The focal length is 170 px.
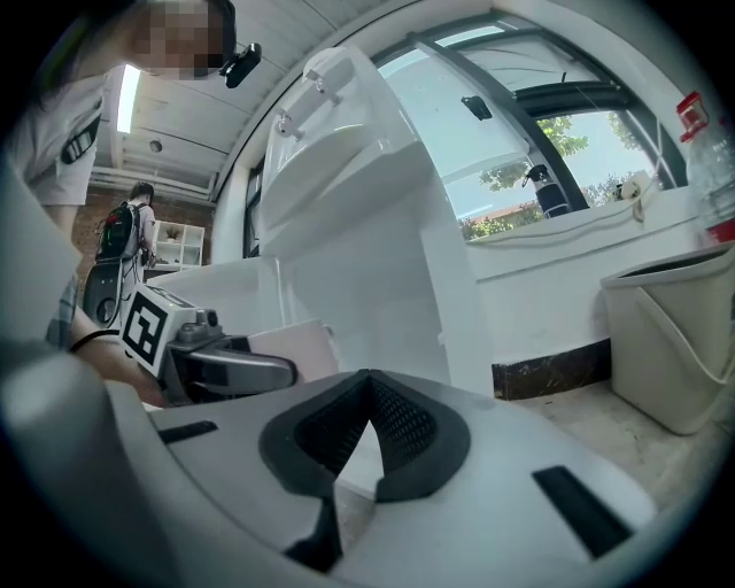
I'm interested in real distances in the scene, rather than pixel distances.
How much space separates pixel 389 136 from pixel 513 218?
2.346ft

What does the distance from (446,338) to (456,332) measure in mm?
11

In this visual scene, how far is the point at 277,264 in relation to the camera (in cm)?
28.8

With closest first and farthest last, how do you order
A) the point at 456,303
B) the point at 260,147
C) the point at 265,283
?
1. the point at 456,303
2. the point at 265,283
3. the point at 260,147

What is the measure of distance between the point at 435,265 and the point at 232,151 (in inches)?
127.36

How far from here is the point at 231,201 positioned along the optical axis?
1.84 m

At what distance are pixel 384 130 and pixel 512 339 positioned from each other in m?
0.43

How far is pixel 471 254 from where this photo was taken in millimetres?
357

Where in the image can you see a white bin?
[671,332]

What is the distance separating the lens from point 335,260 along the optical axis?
10.02 inches

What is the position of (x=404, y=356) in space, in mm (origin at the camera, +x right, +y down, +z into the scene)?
(68, 137, 323)

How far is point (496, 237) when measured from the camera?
1.065ft

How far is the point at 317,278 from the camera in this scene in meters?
0.28

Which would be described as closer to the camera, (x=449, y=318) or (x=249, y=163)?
(x=449, y=318)

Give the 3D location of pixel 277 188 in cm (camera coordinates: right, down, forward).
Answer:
(-11.6, -12.3, 18.5)

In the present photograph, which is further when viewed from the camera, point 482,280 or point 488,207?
point 488,207

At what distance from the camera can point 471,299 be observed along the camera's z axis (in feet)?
0.45

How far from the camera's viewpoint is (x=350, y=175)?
0.496ft
